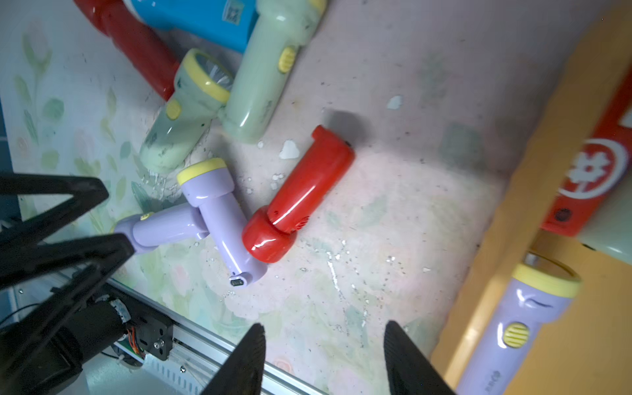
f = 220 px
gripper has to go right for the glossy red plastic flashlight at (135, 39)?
Nope.
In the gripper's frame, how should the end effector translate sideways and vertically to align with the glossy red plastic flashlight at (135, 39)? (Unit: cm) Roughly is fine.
17cm to the left, 12cm up.
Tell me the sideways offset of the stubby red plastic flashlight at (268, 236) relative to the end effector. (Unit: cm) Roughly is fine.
4cm to the left.
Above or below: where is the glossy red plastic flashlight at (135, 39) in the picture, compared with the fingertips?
Above.
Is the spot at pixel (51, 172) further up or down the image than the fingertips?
Up.
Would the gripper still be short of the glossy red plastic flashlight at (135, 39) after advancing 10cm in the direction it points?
Yep.
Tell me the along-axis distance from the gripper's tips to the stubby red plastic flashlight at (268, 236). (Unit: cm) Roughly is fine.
10cm.
